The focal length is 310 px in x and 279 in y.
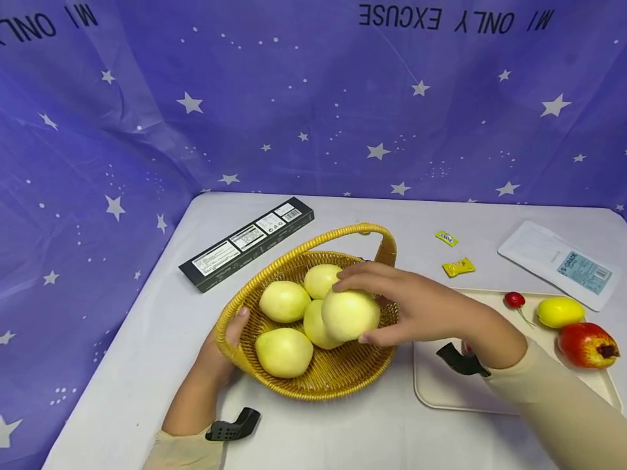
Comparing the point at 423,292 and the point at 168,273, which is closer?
the point at 423,292

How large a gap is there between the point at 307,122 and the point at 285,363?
1.529ft

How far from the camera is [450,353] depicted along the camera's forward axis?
1.229ft

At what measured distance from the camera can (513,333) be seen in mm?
299

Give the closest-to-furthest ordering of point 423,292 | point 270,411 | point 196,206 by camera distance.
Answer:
point 423,292 < point 270,411 < point 196,206

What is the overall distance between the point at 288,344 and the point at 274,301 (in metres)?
0.081

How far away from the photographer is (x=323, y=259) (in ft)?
1.739

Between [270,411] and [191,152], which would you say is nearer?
[270,411]

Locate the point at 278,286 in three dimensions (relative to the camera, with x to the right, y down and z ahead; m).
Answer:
(-0.056, 0.094, 0.513)

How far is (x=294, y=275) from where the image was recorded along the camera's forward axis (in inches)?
21.56

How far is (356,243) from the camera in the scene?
0.636 metres

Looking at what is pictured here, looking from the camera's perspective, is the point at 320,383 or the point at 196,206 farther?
the point at 196,206

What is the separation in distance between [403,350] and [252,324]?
0.252m

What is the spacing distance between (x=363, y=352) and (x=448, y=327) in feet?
0.722

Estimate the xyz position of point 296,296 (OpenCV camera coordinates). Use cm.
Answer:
(-2.6, 11.1, 50.3)

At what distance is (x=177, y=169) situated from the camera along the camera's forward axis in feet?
2.265

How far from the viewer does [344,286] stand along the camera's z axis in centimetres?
36.0

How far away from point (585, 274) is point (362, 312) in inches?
19.58

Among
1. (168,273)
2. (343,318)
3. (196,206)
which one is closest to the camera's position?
(343,318)

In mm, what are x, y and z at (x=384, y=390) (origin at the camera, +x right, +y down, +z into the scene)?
(108, 265, 457)

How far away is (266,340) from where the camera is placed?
1.493 feet

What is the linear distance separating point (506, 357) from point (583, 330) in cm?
24.4

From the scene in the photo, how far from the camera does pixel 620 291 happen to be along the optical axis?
0.502 meters
